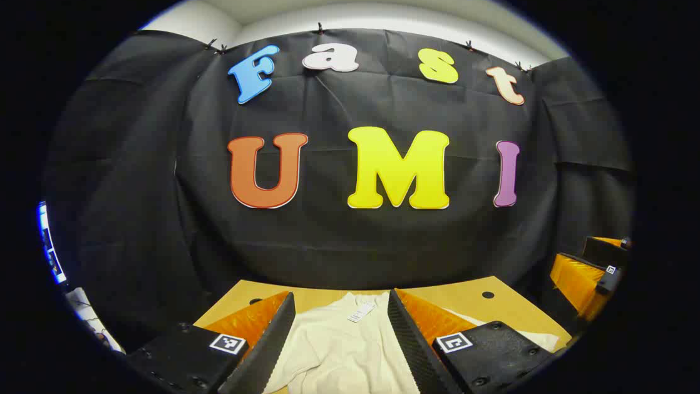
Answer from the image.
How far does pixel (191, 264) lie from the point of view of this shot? The camera is 64.9 cm from pixel (191, 264).
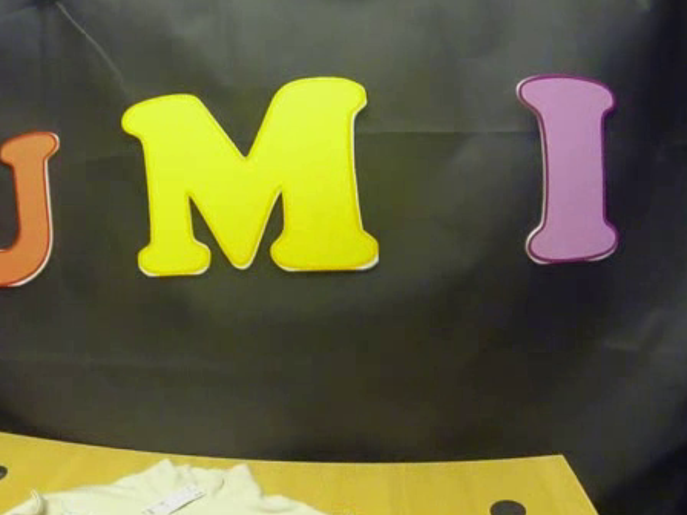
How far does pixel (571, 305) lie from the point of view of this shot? The camera is 72.3 cm from pixel (571, 305).
